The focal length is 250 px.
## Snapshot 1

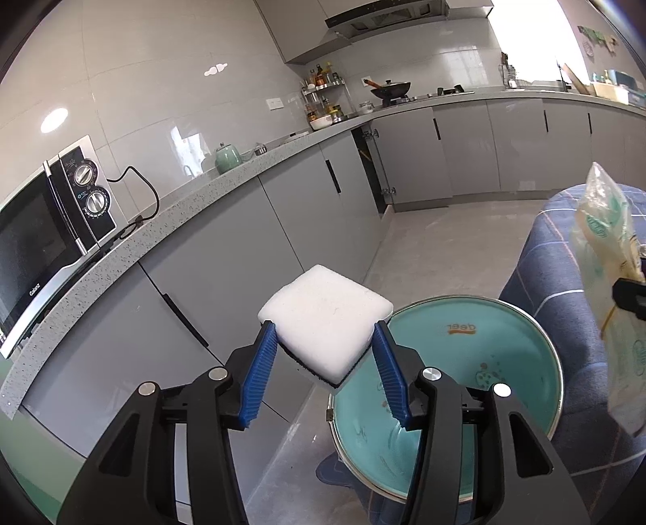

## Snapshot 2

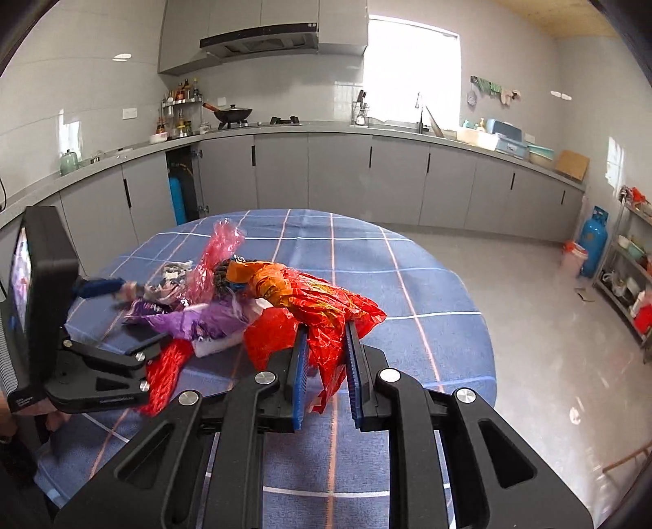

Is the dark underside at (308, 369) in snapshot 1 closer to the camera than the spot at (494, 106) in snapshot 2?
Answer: Yes
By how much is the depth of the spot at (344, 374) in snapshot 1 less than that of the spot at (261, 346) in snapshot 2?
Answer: 72 mm
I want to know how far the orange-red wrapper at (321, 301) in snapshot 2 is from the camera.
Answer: 118 mm
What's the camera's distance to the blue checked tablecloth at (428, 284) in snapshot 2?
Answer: 316 mm
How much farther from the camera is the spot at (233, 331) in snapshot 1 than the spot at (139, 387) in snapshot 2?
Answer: 422 mm
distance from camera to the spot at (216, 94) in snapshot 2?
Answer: 1792 mm
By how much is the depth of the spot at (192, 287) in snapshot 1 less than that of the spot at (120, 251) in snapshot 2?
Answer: 461 mm
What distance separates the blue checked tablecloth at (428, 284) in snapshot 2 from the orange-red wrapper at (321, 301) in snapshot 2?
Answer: 243 mm
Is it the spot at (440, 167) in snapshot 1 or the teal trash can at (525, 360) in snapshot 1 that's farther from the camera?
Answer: The spot at (440, 167) in snapshot 1
